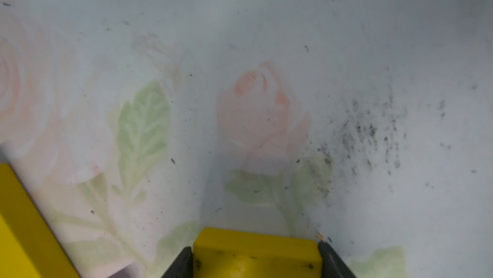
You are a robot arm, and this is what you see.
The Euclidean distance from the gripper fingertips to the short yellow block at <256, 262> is 0.5 inches.
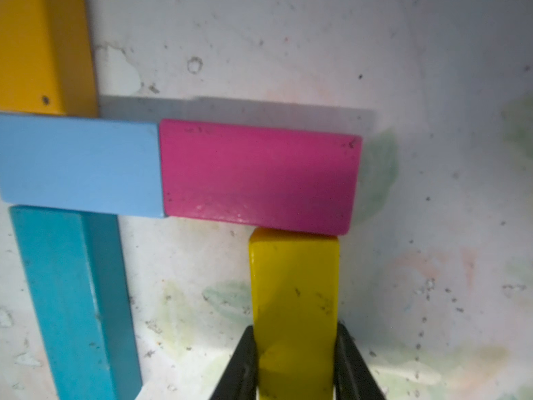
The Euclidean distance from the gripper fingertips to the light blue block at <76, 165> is 3.7 inches.
